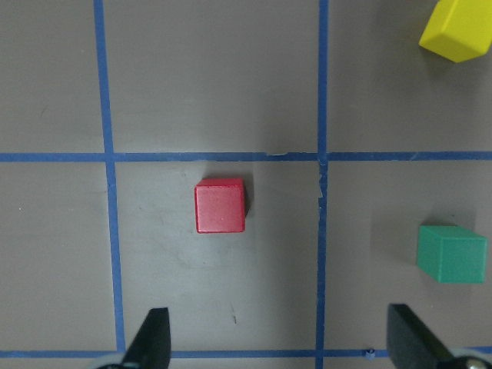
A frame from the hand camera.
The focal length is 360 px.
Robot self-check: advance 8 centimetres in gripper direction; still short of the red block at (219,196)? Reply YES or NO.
YES
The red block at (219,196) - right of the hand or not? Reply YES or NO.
NO
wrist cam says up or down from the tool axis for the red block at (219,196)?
up
